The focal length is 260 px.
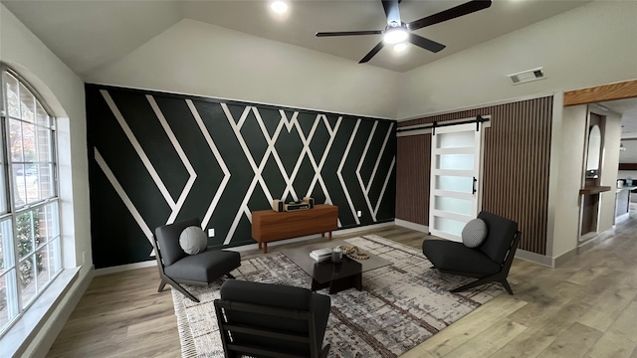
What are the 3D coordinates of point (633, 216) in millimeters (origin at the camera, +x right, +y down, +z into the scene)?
(8302, 984, 6785)

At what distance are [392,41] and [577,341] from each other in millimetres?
3162

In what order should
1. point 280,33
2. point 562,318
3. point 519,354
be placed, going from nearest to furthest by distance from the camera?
point 519,354, point 562,318, point 280,33

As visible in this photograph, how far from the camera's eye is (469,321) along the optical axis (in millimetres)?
2463

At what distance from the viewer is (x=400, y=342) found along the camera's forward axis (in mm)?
2168

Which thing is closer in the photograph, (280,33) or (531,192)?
(280,33)

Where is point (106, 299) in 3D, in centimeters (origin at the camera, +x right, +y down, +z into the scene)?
(-232, 133, 283)

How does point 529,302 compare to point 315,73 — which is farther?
point 315,73

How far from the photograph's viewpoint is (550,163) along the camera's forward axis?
3746mm

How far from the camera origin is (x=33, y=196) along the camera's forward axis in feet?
7.59

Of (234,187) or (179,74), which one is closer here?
(179,74)

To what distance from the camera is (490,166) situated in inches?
177

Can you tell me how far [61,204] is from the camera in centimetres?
278

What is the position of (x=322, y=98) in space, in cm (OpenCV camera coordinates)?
(8, -151, 485)

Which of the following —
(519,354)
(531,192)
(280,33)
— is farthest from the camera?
(531,192)

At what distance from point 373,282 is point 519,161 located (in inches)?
122

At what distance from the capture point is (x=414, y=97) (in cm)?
525

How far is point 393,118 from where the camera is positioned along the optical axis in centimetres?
614

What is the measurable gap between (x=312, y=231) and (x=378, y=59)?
316cm

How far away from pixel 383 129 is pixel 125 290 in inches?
215

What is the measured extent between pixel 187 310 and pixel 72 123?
7.96 feet

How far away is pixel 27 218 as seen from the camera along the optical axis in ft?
7.27

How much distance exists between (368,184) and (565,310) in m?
3.78
